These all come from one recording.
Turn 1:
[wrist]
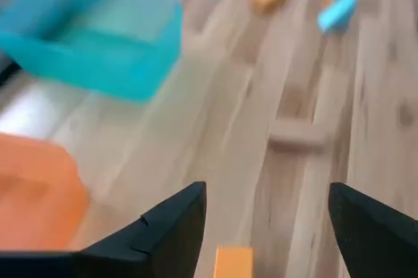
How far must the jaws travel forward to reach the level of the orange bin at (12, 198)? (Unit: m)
0.136 metres.
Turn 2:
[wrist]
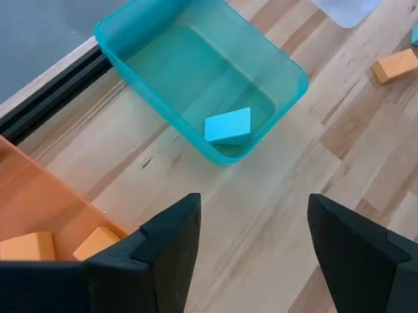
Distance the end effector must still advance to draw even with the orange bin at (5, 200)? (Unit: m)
0.139 metres.
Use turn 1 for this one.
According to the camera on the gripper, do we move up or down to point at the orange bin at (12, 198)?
Down.
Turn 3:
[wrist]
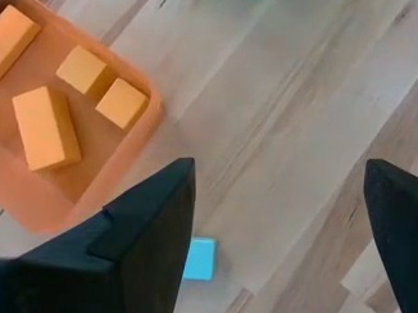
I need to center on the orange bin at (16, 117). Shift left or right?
Left.
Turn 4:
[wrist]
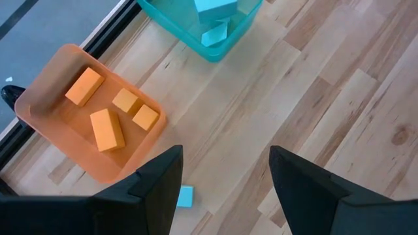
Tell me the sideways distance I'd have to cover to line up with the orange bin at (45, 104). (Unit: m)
0.272 metres left.
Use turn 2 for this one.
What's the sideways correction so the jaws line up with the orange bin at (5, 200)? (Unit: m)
0.227 metres left.
